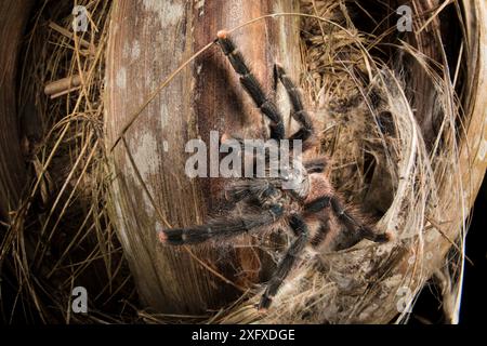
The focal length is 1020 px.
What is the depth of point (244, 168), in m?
0.438
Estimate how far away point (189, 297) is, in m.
0.460
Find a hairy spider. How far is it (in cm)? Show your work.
Location: (278, 201)
Edges: (224, 30), (295, 262)
Span in the image = sqrt((295 - 224)^2 + (262 - 30)^2) = 243 px
Physical span ≈ 10.5 cm
Depth = focal length * physical span / span in the image = 1020 * 10.5 / 243 = 44.1 cm
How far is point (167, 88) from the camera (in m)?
0.424
